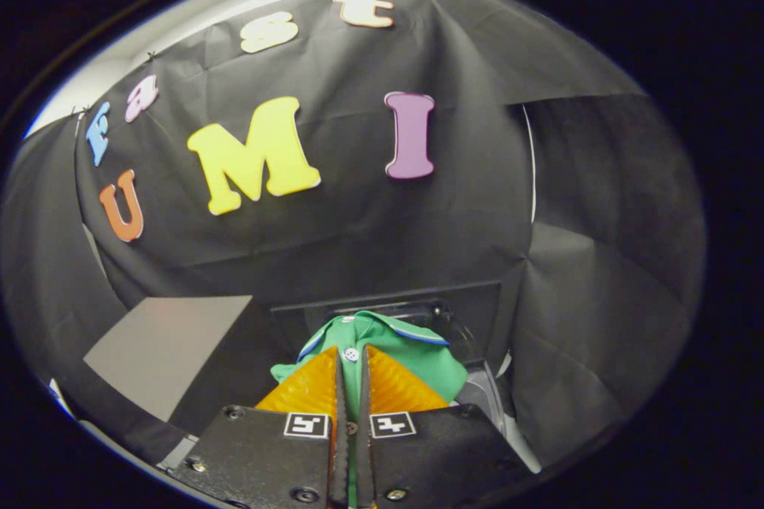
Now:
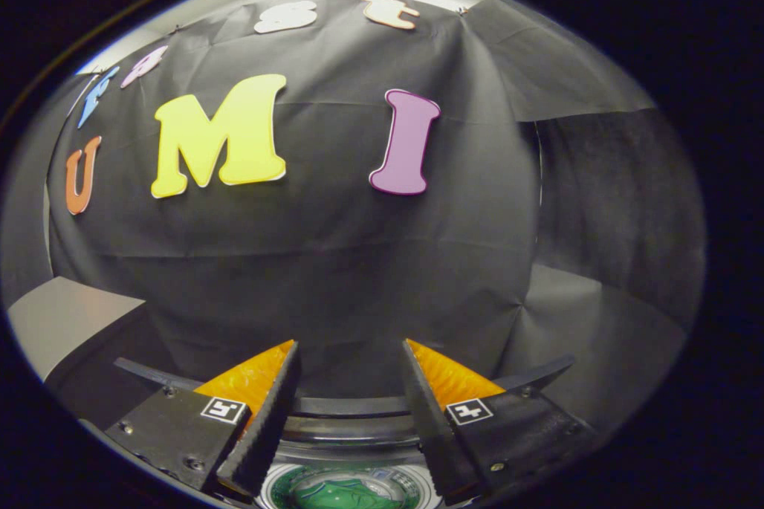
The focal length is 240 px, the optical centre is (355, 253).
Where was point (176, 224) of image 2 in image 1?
[237, 231]
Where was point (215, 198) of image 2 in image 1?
[265, 206]
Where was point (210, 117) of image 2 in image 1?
[243, 142]
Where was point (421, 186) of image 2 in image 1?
[430, 169]
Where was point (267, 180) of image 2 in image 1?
[308, 187]
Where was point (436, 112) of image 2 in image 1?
[431, 105]
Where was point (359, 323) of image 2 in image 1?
[399, 282]
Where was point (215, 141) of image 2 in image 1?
[256, 162]
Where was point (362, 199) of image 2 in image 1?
[384, 187]
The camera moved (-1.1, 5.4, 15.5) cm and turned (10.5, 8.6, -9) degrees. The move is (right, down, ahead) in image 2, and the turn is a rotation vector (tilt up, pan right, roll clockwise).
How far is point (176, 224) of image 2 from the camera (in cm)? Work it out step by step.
Same point in image 1: (237, 231)
Lens distortion: too large to triangulate
Depth by eye ~ 45.9 cm
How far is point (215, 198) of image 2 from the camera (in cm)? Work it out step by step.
Same point in image 1: (265, 206)
Lens distortion: too large to triangulate
Depth by eye ~ 45.5 cm
